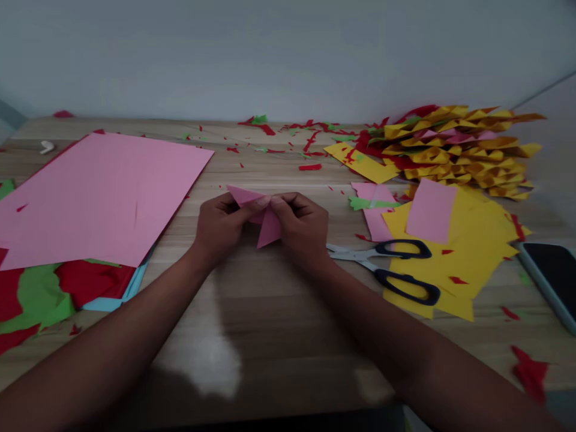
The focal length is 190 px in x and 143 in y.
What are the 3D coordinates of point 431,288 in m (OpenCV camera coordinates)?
(0.181, 0.126, 0.289)

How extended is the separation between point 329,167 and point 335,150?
0.066m

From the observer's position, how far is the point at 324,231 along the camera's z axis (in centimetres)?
22.5

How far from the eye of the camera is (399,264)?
30.5cm

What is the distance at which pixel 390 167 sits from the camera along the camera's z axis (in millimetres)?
417

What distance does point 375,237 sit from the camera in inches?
12.68

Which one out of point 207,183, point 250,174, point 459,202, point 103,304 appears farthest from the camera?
point 459,202

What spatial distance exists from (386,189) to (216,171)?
1.022 feet

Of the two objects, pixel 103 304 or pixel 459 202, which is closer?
pixel 103 304

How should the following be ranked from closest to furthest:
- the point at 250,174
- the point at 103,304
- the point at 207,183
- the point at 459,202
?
the point at 103,304 → the point at 207,183 → the point at 250,174 → the point at 459,202

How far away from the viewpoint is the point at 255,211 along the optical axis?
0.208 meters

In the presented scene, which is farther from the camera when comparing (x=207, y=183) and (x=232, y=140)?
(x=232, y=140)

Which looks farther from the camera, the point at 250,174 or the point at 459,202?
the point at 459,202

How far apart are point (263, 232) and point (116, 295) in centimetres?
20.4

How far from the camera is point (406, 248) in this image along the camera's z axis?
324mm

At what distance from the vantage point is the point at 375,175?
0.395 m

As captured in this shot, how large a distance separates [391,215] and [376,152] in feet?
0.659

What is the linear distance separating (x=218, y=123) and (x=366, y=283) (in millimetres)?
482

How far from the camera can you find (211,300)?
8.64 inches

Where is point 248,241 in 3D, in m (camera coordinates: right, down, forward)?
(-0.060, 0.050, 0.269)

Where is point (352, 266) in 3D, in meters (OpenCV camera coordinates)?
(0.085, 0.094, 0.286)

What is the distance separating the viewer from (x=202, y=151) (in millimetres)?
334

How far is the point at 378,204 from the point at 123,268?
0.399 meters
